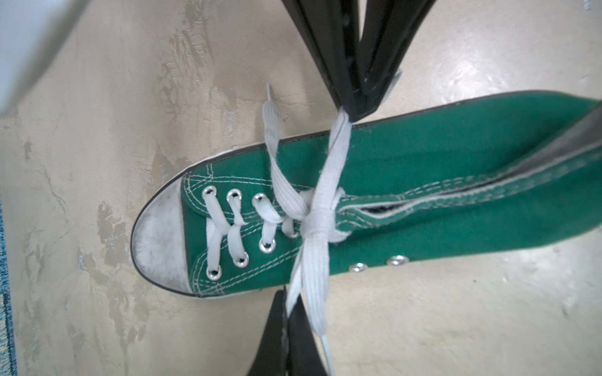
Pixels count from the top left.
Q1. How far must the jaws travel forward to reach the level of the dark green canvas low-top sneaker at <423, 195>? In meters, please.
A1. 0.016 m

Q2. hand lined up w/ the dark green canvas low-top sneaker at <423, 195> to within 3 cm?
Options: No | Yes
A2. No

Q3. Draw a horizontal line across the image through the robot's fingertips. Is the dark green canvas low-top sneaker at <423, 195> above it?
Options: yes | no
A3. yes

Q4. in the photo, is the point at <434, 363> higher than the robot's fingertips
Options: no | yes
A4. no

